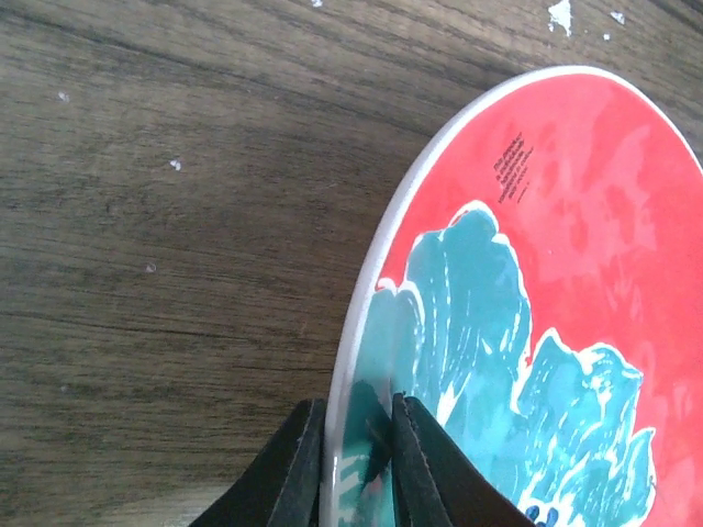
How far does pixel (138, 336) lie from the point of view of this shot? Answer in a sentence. Its depth is about 11.2 centimetres.
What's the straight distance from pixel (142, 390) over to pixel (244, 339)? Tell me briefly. About 2.9 centimetres, straight-line.
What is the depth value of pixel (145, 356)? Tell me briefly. Approximately 11.2 centimetres.
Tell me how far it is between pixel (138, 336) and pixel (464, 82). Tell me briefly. Roughly 14.4 centimetres in a straight line.
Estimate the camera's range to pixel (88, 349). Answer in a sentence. The camera is 10.7 centimetres from pixel (88, 349).
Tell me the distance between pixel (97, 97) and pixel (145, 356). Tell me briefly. approx 6.9 centimetres
